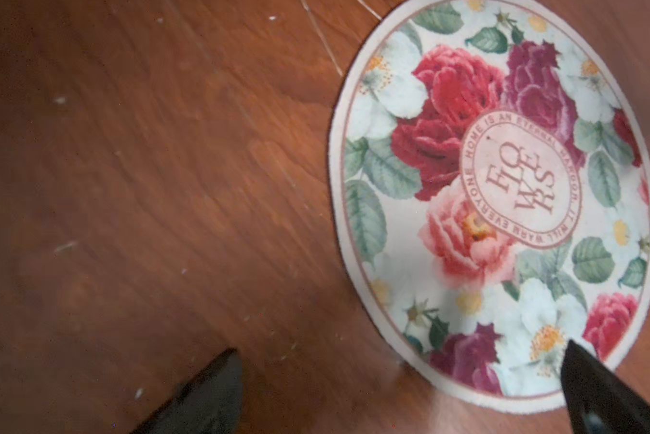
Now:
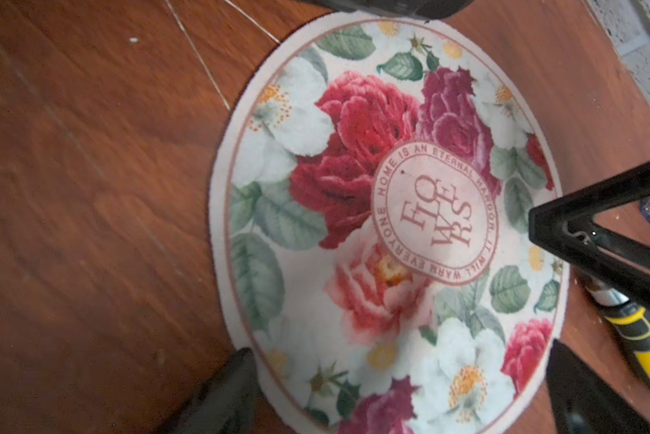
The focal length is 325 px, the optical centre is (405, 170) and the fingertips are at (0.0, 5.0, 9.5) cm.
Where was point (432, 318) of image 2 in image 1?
[514, 275]
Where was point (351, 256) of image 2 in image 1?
[442, 209]
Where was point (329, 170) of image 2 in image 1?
[423, 131]
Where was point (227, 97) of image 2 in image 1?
[340, 66]
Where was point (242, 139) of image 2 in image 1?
[354, 101]
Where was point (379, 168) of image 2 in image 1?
[467, 132]
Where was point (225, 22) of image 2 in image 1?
[338, 2]
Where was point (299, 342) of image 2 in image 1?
[398, 276]
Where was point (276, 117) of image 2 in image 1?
[379, 83]
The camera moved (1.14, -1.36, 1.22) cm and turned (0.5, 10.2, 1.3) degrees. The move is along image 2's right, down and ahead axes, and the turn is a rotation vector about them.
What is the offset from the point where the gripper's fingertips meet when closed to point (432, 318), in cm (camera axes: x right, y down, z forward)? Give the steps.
In image 1: (514, 275)
Lens distortion: small
Without the rotation = (514, 275) rotated by (-0.5, -10.2, -1.3) degrees = (455, 272)
Shift in y = 272 - 318 = -46 px
Pixels from centre = 272 - 170 = 102 px
Depth = (focal length * move down - pixels from centre * move ahead) / shift = (325 * (-1.36) - 102 * 1.22) / (-46) = (-442 - 124.44) / (-46) = -566.44 / (-46) = 12.3 cm
Right of the camera: about 1.0 cm
Down from the camera: about 5.3 cm
From the fingertips = (right, down, depth) - fingertips = (1.0, 5.3, 12.3) - (0.0, 5.0, 9.5) = (1.0, 0.3, 2.8) cm
Is that point where the fingertips would close? no
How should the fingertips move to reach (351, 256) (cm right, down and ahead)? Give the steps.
In image 1: (442, 209)
Lens distortion: small
Without the rotation = (442, 209) rotated by (-0.5, -10.2, -1.3) degrees = (385, 212)
Shift in y = 212 - 256 = -44 px
Pixels from centre = 212 - 170 = 42 px
Depth = (focal length * move down - pixels from centre * move ahead) / shift = (325 * (-1.36) - 42 * 1.22) / (-44) = (-442 - 51.24) / (-44) = -493.24 / (-44) = 11.2 cm
Right of the camera: about -1.9 cm
Down from the camera: about 2.8 cm
From the fingertips = (right, down, depth) - fingertips = (-1.9, 2.8, 11.2) - (0.0, 5.0, 9.5) = (-1.9, -2.2, 1.7) cm
Is that point where the fingertips would close? no
